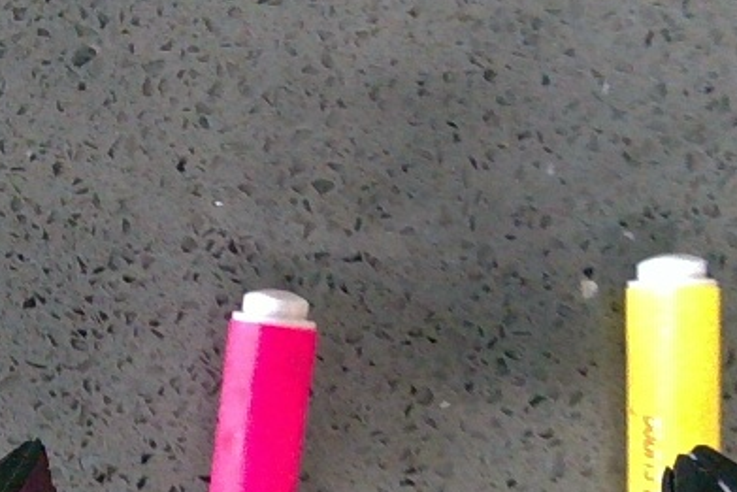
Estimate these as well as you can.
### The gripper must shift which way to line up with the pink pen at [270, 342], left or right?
left

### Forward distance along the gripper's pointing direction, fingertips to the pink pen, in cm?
3.2 centimetres

